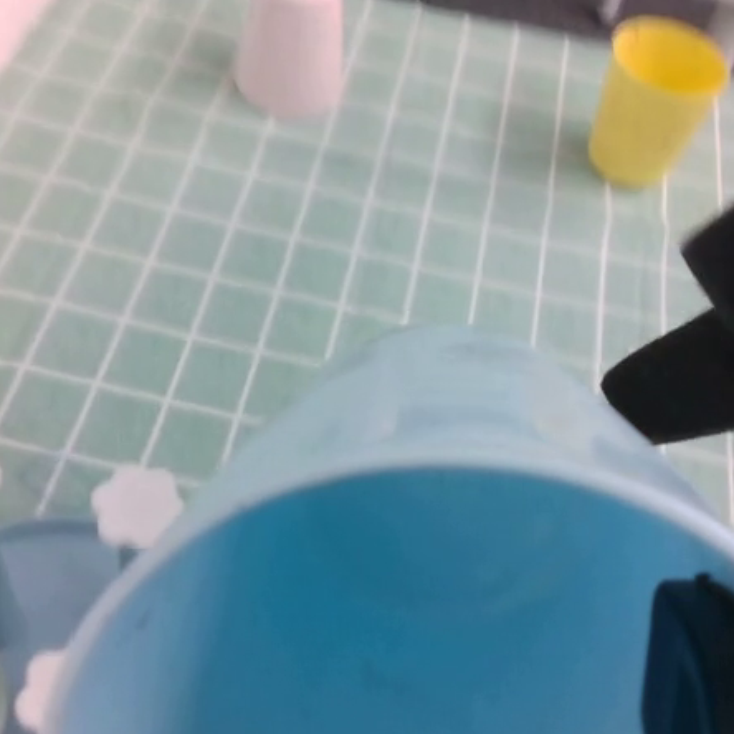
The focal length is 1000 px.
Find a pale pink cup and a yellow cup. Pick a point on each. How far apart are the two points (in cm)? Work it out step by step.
Pale pink cup: pixel (293, 52), depth ≈ 67.6 cm
Yellow cup: pixel (655, 96), depth ≈ 65.7 cm
Gap in the image plane ≈ 23.8 cm
Depth gap = 67.6 - 65.7 = 1.9 cm
Total distance = √(gap in the image plane² + depth gap²) = √(23.8² + 1.9²) = 23.9 cm
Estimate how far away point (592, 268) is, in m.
0.66
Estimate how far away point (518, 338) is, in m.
0.61
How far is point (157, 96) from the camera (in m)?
0.70
